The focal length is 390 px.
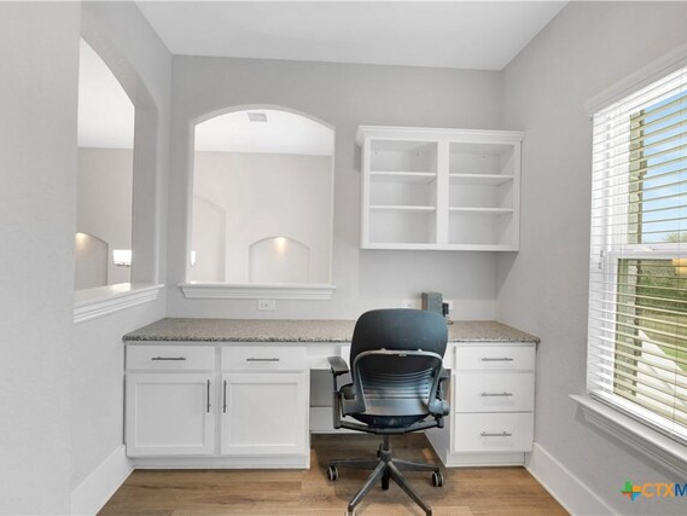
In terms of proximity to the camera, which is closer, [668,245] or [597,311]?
[668,245]

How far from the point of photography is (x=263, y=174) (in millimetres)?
5695

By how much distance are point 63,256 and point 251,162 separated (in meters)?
5.26

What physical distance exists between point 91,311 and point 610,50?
8.78 feet

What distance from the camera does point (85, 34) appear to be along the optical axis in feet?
5.94

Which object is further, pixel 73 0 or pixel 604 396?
pixel 604 396

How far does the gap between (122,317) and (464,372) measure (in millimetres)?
1947

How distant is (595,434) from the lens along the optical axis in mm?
1853

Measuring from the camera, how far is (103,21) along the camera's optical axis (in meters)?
1.81

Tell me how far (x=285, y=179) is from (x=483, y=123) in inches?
134

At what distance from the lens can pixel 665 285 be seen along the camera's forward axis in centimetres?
156

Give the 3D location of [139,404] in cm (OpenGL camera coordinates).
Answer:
(-113, -81, -215)

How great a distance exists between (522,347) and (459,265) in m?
0.76

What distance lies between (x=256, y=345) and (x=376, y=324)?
761 mm

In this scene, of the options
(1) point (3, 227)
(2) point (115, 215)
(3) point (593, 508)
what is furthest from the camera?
(2) point (115, 215)

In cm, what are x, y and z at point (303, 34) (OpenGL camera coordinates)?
(-25, 141, -245)

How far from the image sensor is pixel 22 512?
58 centimetres

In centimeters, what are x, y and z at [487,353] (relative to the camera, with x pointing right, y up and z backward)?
(84, -56, -229)

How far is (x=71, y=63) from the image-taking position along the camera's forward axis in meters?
0.68

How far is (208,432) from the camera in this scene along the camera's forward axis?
218cm

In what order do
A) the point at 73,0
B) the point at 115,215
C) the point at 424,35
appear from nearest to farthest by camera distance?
the point at 73,0, the point at 424,35, the point at 115,215

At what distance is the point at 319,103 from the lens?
279 centimetres

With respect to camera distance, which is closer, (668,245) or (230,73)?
(668,245)
